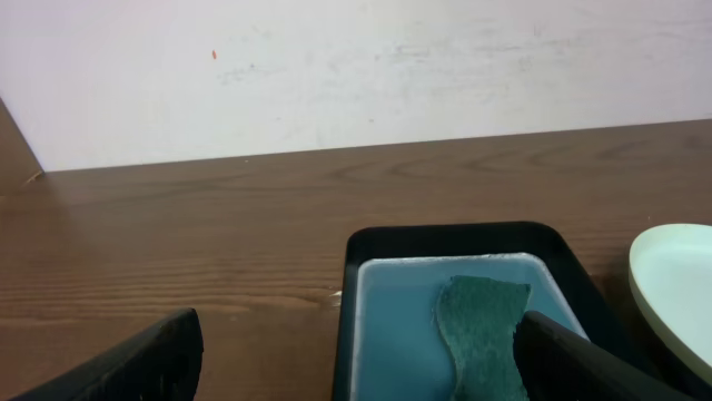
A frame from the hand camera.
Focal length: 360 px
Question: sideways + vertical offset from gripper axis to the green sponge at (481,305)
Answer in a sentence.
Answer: You'd move 9.4 cm to the right and 12.0 cm down.

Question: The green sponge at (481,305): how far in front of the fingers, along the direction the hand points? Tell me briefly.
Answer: The green sponge at (481,305): 14.1 cm.

